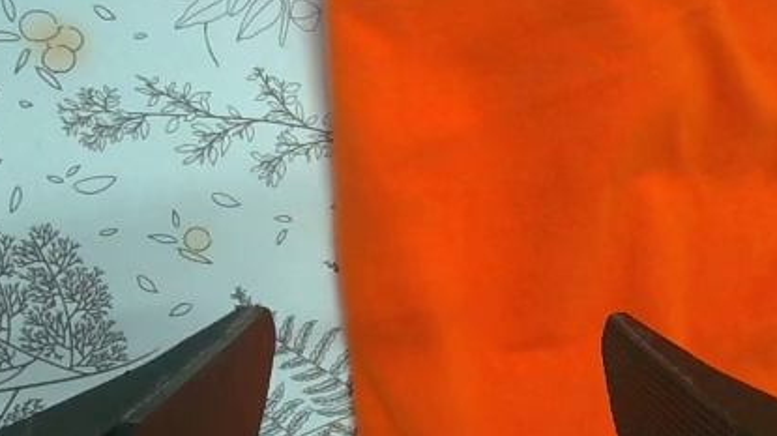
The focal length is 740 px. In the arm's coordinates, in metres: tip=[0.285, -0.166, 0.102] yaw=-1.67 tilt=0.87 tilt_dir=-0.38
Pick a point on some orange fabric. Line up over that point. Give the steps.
Orange fabric: pixel (691, 53)
Going straight down, the gripper lands at: (350, 283)
Gap right in the image ~ 0.107 m
Gap up in the image ~ 0.074 m
Image right, in the arm's axes = (cos(yaw), sin(yaw)) = (cos(-1.67), sin(-1.67)) = (-0.099, -0.995)
Image up, in the arm's axes = (-sin(yaw), cos(yaw)) = (0.995, -0.099)
Move = gap right * image right + gap up * image up = 0.107 * (-0.099, -0.995) + 0.074 * (0.995, -0.099) = (0.063, -0.114) m
New position = tip + move = (0.285, -0.166) + (0.063, -0.114) = (0.348, -0.280) m
Length of the move = sqrt(0.063**2 + (-0.114)**2) = 0.130 m
Lined up before the move (within 0.02 m)? 0.130 >= 0.02, so no
